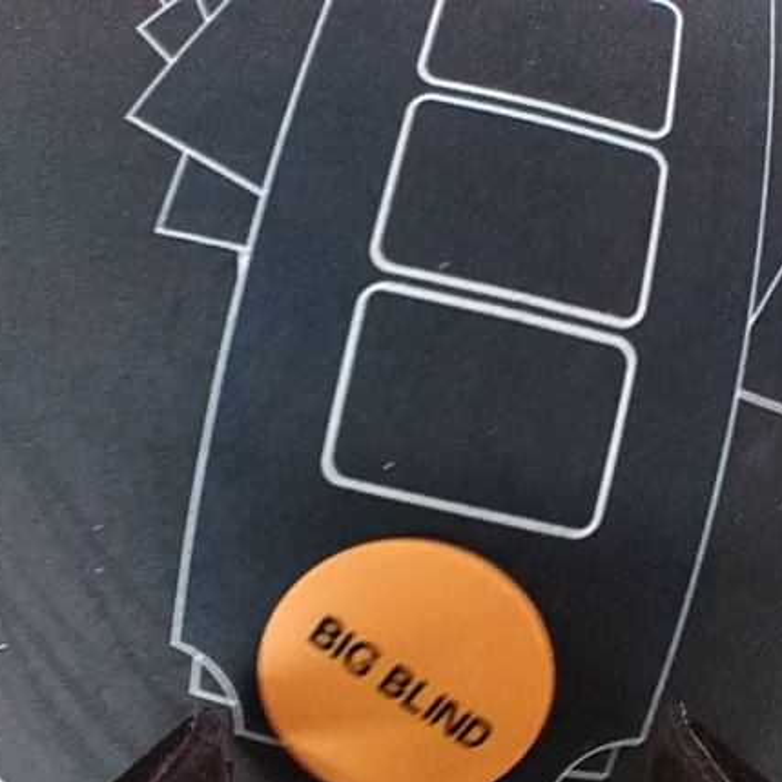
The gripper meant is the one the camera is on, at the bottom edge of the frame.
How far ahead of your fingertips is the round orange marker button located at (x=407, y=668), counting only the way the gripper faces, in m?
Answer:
0.009
